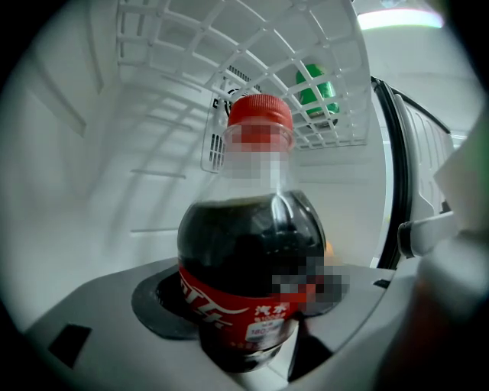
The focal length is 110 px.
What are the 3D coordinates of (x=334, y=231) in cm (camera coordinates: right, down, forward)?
(18.8, 7.3, 20.1)

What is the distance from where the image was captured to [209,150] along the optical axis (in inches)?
5.47

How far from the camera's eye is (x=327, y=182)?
0.216m

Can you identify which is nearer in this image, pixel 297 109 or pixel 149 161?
pixel 149 161

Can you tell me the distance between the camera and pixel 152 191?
0.100 meters

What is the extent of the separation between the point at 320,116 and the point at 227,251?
0.209 m

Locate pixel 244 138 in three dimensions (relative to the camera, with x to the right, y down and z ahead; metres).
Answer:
(0.000, -0.052, 0.098)

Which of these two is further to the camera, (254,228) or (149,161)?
(149,161)

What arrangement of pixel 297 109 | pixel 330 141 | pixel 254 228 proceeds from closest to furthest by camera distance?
pixel 254 228
pixel 297 109
pixel 330 141

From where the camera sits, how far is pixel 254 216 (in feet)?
0.241

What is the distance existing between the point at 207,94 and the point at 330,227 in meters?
0.321

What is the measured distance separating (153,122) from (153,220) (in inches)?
4.14

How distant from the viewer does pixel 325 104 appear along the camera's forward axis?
0.103 m

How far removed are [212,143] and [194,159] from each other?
0.034 meters

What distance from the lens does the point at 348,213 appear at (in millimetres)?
182

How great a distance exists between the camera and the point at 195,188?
132 millimetres

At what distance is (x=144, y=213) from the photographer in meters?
0.095

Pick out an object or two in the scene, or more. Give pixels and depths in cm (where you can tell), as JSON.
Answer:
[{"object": "white wire shelf", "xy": [267, 46]}, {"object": "cola bottle", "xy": [249, 259], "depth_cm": 6.7}]
